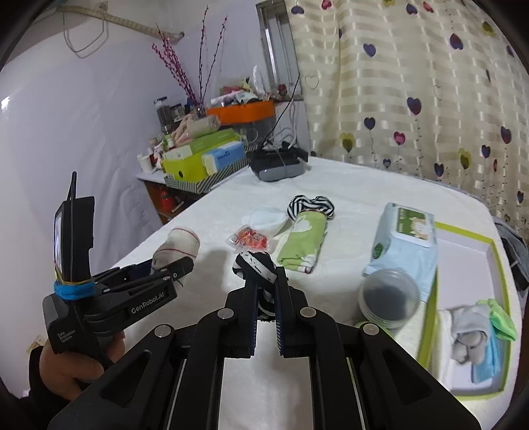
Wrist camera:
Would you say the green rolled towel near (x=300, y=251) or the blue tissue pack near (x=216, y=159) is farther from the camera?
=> blue tissue pack
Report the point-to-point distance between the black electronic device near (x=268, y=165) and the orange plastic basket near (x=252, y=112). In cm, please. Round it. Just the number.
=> 37
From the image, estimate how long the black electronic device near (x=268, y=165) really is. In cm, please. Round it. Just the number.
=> 16
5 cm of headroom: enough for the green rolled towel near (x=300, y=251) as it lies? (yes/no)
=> yes
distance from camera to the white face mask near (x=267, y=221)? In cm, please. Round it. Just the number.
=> 33
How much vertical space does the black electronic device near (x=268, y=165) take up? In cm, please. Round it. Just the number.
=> 7
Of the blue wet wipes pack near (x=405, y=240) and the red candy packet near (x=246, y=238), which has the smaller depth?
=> blue wet wipes pack
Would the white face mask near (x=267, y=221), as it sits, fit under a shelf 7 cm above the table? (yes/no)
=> yes
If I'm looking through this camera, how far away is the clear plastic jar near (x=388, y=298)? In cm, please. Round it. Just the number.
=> 16
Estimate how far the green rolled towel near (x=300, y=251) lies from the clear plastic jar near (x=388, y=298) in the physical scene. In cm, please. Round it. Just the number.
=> 14
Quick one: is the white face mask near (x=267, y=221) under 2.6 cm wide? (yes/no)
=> no
